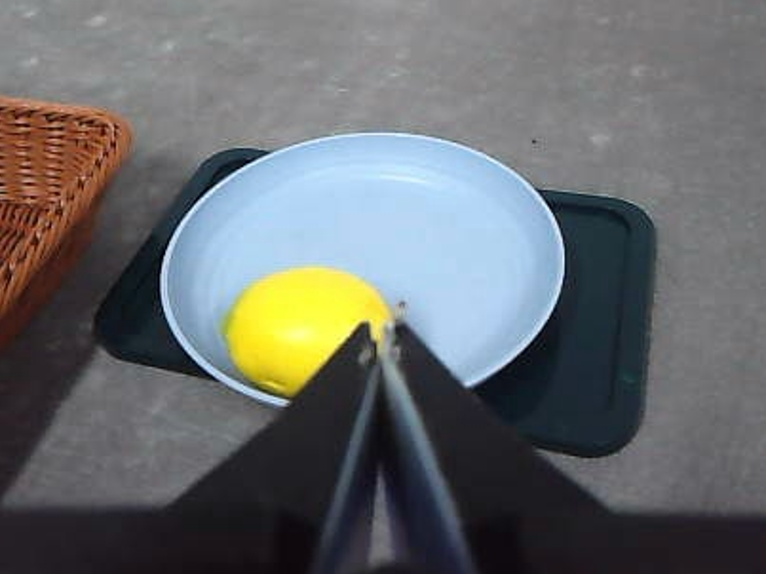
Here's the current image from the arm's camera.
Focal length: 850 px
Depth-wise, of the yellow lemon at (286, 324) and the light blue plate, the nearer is the yellow lemon.
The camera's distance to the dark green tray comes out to 15.2 in.
